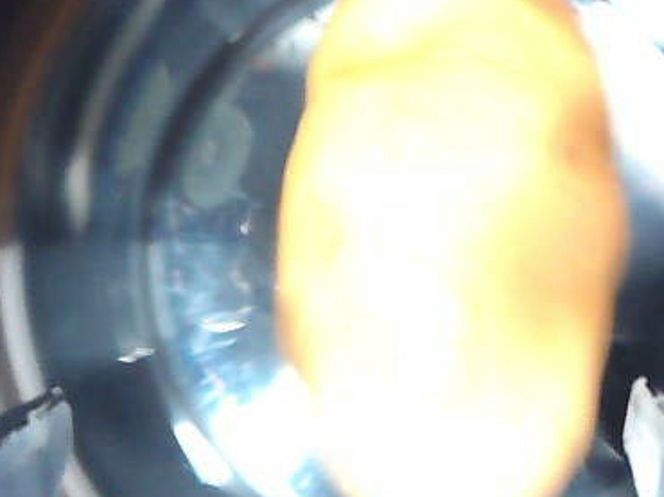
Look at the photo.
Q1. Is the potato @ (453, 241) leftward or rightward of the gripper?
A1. Hmm, right.

